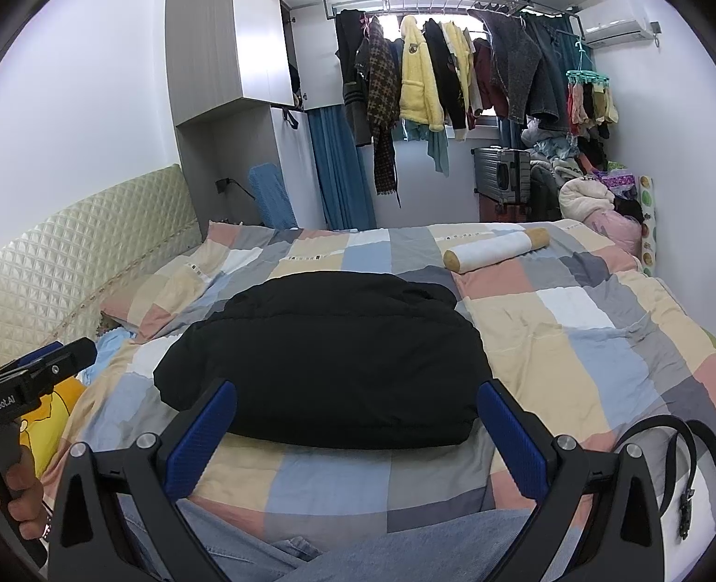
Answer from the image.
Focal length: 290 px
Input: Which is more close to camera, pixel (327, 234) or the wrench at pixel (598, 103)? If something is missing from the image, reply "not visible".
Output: not visible
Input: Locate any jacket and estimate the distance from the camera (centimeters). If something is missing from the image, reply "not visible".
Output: (322, 359), 36 centimeters
